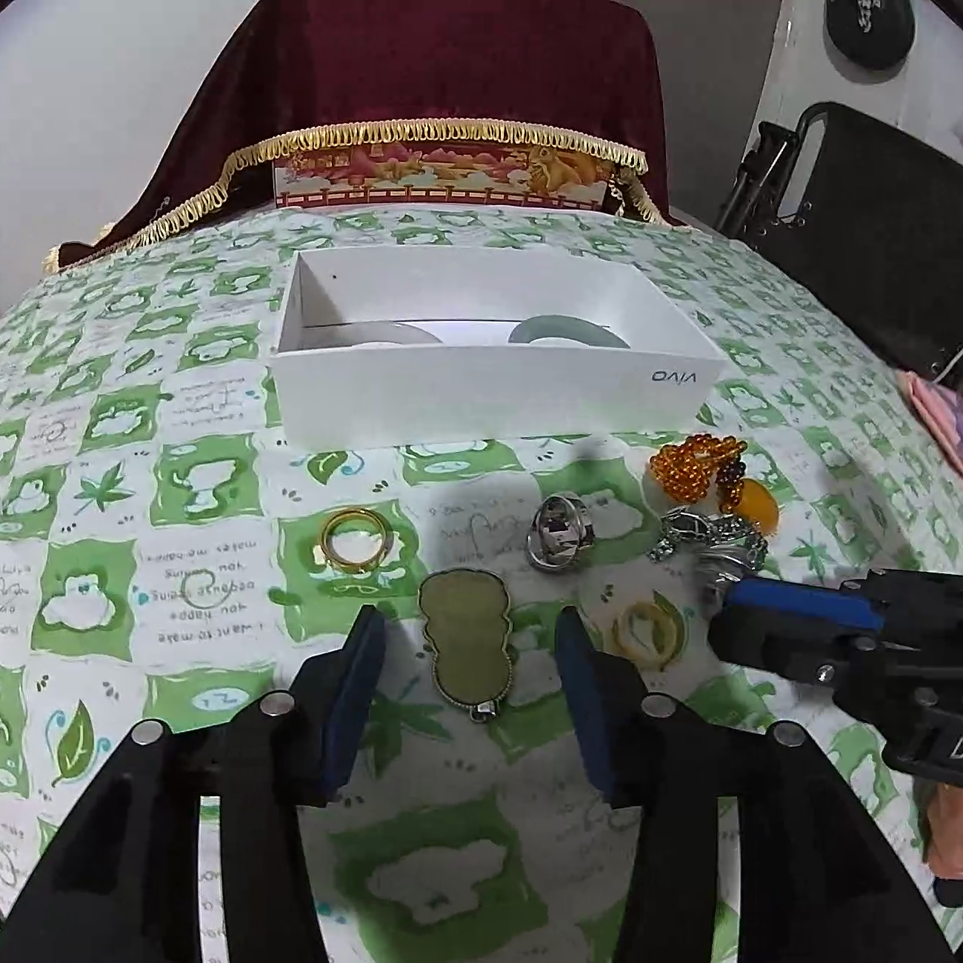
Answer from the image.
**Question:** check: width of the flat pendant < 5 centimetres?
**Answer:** yes

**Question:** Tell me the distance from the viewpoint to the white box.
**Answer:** around 16.7 centimetres

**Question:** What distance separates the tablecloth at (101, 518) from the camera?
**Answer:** around 12.7 centimetres

